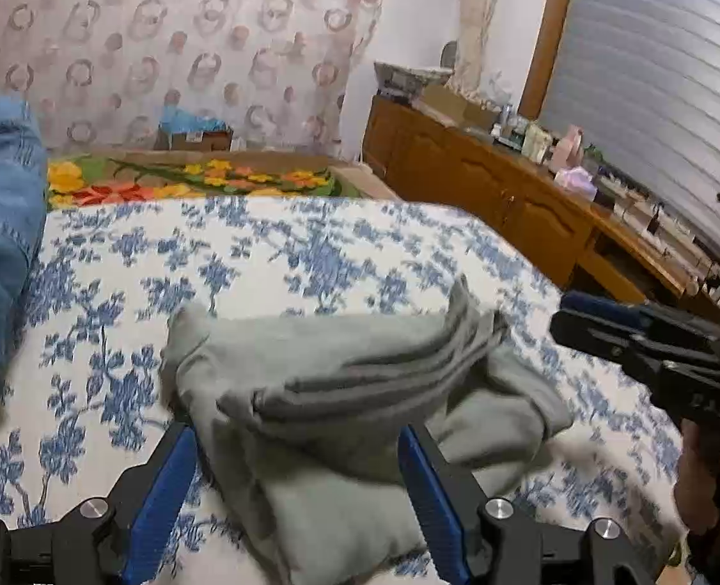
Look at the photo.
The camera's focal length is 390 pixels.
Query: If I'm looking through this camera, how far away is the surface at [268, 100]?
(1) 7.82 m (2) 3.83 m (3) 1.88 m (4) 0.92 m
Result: 3
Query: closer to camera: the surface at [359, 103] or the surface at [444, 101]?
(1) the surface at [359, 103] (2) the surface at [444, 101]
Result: 2
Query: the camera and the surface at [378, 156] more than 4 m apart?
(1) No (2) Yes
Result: 1
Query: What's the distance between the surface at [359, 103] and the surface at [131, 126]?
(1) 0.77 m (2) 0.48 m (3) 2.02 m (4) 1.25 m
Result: 4
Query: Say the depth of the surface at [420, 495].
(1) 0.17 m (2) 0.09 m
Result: 2
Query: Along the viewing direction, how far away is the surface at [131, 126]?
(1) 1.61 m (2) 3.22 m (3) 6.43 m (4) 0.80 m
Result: 1
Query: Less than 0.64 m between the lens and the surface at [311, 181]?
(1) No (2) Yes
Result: 1
